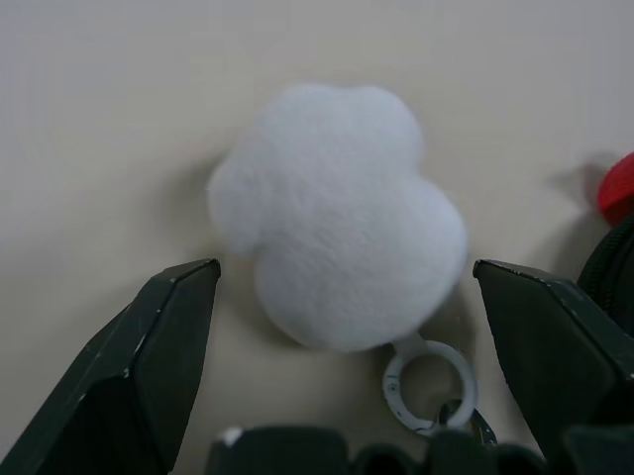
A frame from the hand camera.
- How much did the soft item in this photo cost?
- I can't tell its price from the photo.
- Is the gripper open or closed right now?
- The gripper is open.
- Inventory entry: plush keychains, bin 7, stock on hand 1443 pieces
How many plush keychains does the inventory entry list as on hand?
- The entry lists 1443 pieces on hand.
- Estimate the camera's range to the white fluffy pom-pom near (337, 212).
- ~7.9 cm
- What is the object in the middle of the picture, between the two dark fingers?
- A fluffy white cloud-shaped plush
